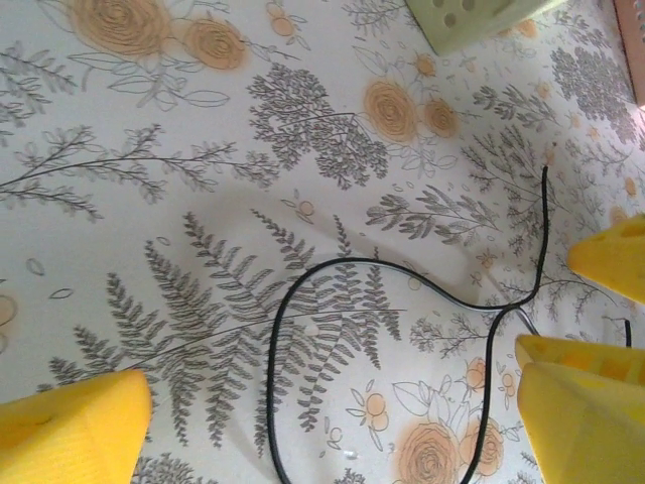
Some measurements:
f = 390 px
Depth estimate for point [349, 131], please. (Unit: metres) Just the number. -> 0.217
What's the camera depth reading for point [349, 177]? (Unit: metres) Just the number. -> 0.209
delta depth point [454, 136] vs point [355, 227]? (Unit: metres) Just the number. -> 0.057
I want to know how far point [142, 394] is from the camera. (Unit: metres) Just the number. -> 0.093
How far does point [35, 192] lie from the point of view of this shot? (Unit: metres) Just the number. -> 0.139
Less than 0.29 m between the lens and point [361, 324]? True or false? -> True.
